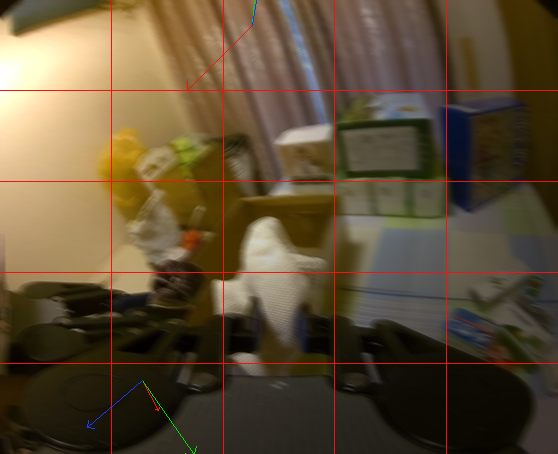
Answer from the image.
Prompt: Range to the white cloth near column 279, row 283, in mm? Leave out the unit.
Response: 129

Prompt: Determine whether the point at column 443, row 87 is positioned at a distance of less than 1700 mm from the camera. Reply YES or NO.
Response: YES.

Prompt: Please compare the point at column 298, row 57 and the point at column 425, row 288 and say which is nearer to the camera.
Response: point at column 425, row 288

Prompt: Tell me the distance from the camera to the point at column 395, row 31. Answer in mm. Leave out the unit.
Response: 953

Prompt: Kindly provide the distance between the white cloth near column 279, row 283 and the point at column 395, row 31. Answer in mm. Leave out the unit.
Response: 1545

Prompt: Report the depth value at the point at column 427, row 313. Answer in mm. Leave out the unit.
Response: 356

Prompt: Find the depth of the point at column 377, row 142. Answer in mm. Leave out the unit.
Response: 469

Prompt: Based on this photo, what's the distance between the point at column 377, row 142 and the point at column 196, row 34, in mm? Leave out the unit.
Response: 1694

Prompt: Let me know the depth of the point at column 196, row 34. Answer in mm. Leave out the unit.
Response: 1327

